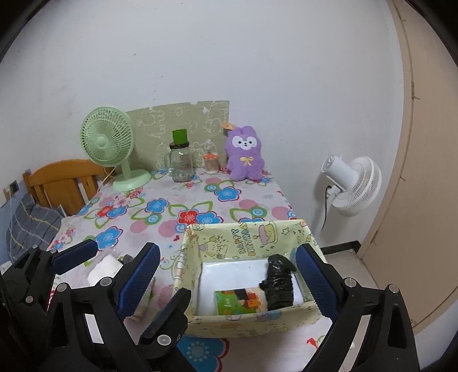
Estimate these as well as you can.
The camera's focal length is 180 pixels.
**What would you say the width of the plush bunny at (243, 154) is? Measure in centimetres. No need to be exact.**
12 cm

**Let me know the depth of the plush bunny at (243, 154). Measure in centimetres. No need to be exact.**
61 cm

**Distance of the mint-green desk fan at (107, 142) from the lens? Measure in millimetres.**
447 mm

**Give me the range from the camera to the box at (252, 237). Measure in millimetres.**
282 mm

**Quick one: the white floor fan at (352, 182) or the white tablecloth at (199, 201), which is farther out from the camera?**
the white floor fan

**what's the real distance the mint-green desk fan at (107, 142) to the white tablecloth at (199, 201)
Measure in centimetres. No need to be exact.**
36 cm

